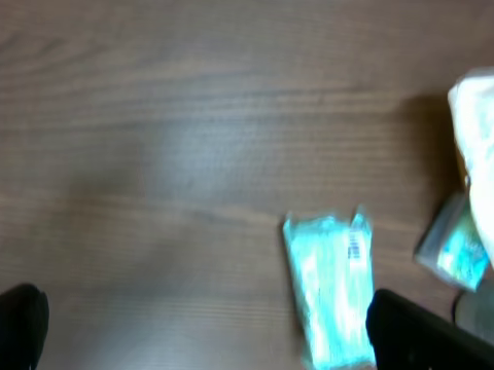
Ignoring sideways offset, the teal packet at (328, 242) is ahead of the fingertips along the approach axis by sixteen centimetres.
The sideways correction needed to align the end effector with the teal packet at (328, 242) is eleven centimetres to the right.
